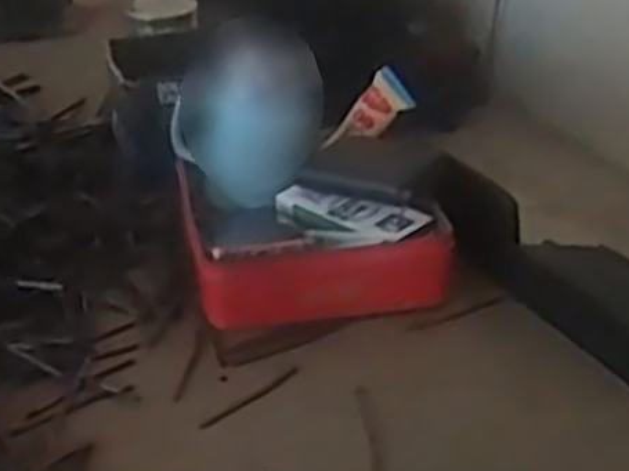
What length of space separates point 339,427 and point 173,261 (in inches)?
9.93

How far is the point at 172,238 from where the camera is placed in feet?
3.003

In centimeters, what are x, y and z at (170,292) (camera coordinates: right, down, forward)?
(-11.8, 4.6, 85.4)

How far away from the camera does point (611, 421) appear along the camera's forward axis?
721mm

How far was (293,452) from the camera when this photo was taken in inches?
26.93

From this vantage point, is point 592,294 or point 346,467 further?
point 592,294

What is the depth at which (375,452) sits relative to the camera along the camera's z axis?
68.9cm

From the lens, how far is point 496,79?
2290mm

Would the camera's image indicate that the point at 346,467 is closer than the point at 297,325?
Yes

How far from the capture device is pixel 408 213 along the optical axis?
0.853 metres

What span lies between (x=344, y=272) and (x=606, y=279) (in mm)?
184

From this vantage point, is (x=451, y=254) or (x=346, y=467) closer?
(x=346, y=467)

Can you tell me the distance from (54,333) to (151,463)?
6.34 inches

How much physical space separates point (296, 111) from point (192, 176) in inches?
4.68

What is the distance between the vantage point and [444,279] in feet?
2.728

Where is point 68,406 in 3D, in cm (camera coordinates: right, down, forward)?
(-16.9, 11.7, 70.4)

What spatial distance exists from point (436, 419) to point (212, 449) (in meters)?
0.153

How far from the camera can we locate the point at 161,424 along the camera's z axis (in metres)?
0.699

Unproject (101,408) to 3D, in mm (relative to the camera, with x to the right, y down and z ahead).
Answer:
(-147, 119, 712)

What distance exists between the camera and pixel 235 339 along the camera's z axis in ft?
2.644
